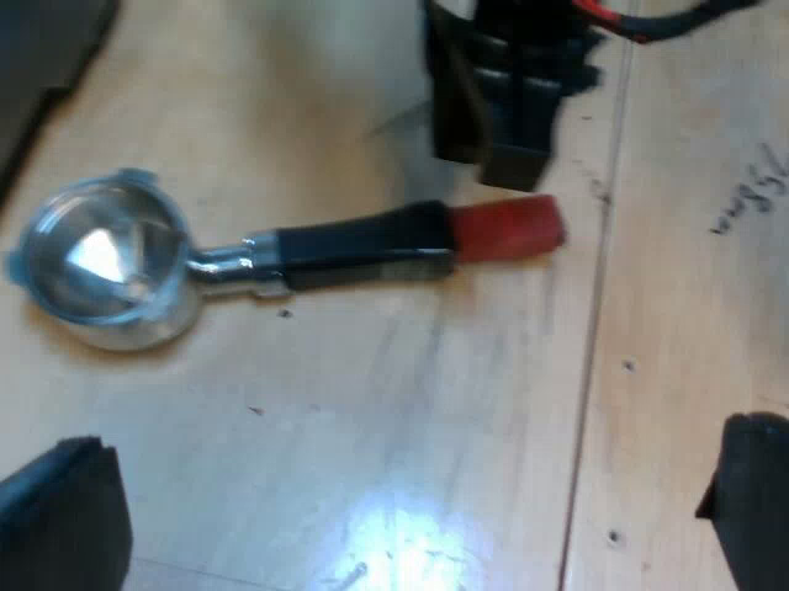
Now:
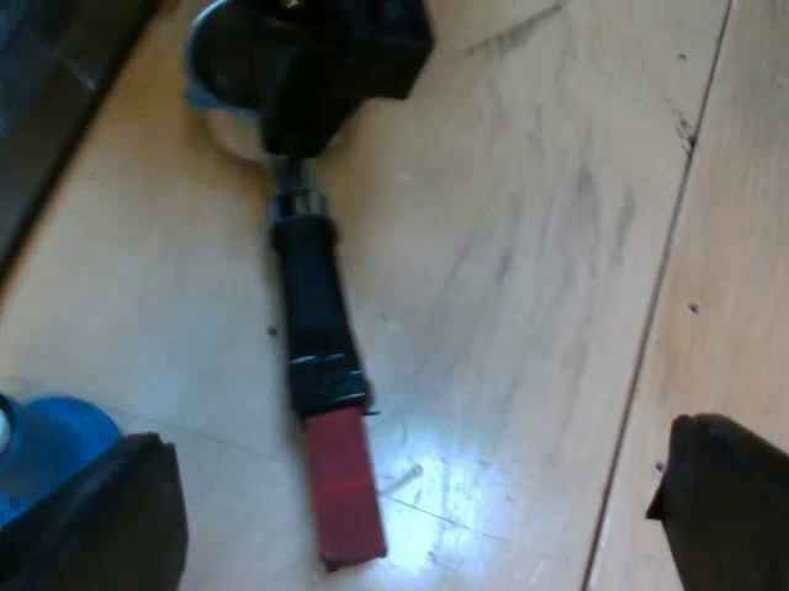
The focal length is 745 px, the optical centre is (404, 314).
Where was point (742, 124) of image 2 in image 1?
[653, 180]
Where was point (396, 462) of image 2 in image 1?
[338, 563]
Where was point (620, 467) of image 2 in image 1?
[574, 540]
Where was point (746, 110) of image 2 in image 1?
[655, 165]
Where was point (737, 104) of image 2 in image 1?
[646, 160]
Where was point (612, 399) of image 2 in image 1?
[558, 468]
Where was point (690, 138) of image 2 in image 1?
[605, 196]
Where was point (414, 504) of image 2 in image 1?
out of view
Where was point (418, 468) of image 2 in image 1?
[362, 567]
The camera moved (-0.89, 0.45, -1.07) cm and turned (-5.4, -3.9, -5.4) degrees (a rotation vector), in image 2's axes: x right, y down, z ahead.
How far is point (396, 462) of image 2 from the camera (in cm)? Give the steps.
In image 1: (338, 563)
Lens distortion: small
Corrected for the turn = (338, 563) rotated by (5.4, 3.9, 5.4) degrees = (371, 482)
Disparity in x = 371 - 396 = -25 px
Pixels from centre = 371 - 404 = -33 px
Depth = (focal length * move right - pixels from centre * move ahead) / disparity = (745 * (-0.89) - (-33) * (-1.07)) / (-25) = (-663.05 - 35.31) / (-25) = -698.36 / (-25) = 27.9 cm
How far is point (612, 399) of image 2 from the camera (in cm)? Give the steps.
In image 1: (558, 468)
Lens distortion: small
Corrected for the turn = (558, 468) rotated by (5.4, 3.9, 5.4) degrees = (597, 414)
Disparity in x = 597 - 612 = -15 px
Pixels from centre = 597 - 404 = 193 px
Depth = (focal length * move right - pixels from centre * move ahead) / disparity = (745 * (-0.89) - 193 * (-1.07)) / (-15) = (-663.05 - (-206.51)) / (-15) = -456.54 / (-15) = 30.4 cm
